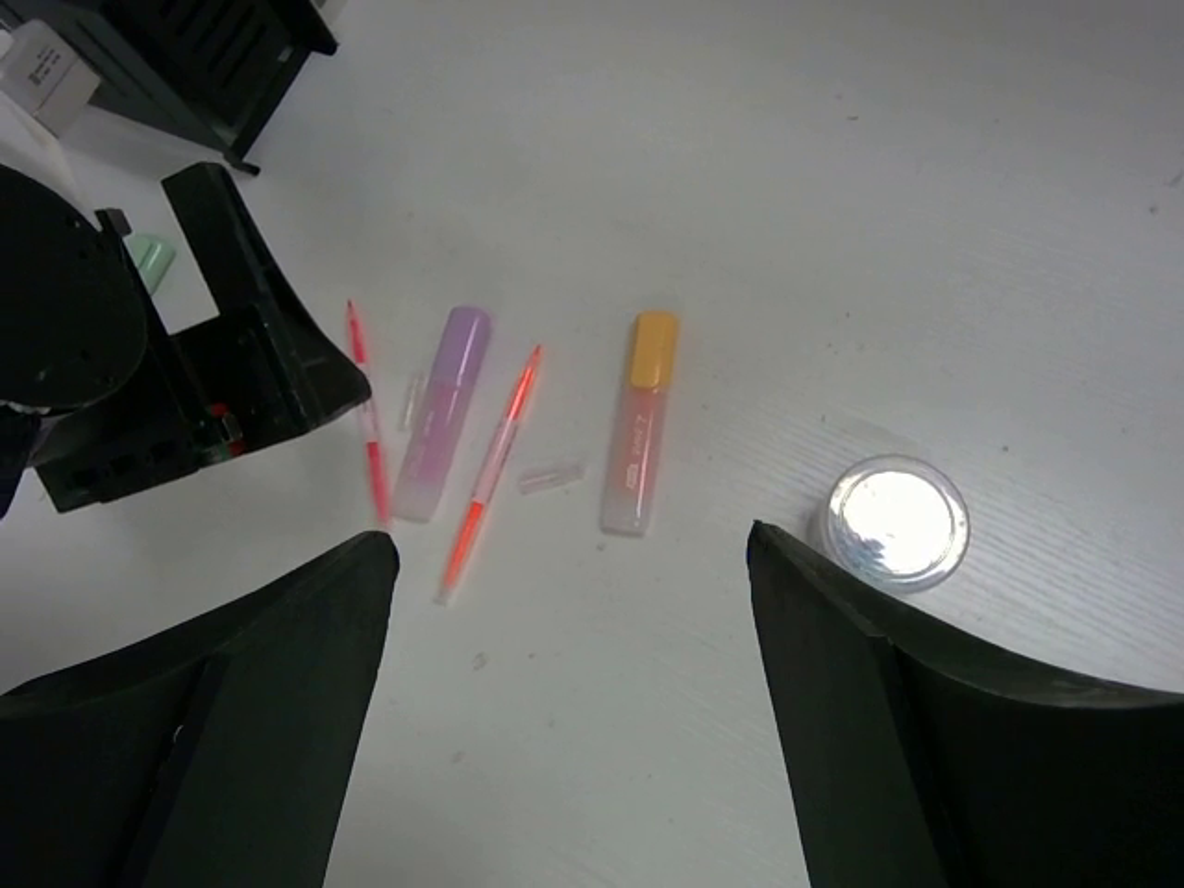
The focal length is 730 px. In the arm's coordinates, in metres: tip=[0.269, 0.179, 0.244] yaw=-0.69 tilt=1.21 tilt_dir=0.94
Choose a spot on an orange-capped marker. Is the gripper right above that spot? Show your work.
Orange-capped marker: pixel (639, 444)
Going straight down, the gripper lands at: (658, 636)
Offset right in the picture ≈ -0.005 m
Offset up in the picture ≈ 0.092 m
Picture right, in the arm's axes = (cos(yaw), sin(yaw)) = (cos(-0.69), sin(-0.69)) = (0.771, -0.637)
Picture up, in the arm's axes = (-sin(yaw), cos(yaw)) = (0.637, 0.771)
Move = offset right × picture right + offset up × picture up = -0.005 × (0.771, -0.637) + 0.092 × (0.637, 0.771) = (0.055, 0.074) m
Goal = tip + move = (0.269, 0.179) + (0.055, 0.074) = (0.324, 0.253) m
Distance to move = √(0.055² + 0.074²) = 0.092 m
Lined up (within 0.02 m)? 0.092 ≥ 0.02, so no
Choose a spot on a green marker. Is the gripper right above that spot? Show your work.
Green marker: pixel (152, 259)
Going straight down, the gripper lands at: (658, 636)
Offset right in the picture ≈ -0.305 m
Offset up in the picture ≈ 0.232 m
Picture right, in the arm's axes = (cos(yaw), sin(yaw)) = (cos(-0.69), sin(-0.69)) = (0.771, -0.637)
Picture up, in the arm's axes = (-sin(yaw), cos(yaw)) = (0.637, 0.771)
Move = offset right × picture right + offset up × picture up = -0.305 × (0.771, -0.637) + 0.232 × (0.637, 0.771) = (-0.087, 0.373) m
Goal = tip + move = (0.269, 0.179) + (-0.087, 0.373) = (0.182, 0.552) m
Distance to move = √((-0.087)² + 0.373²) = 0.383 m
Lined up (within 0.02 m)? 0.383 ≥ 0.02, so no
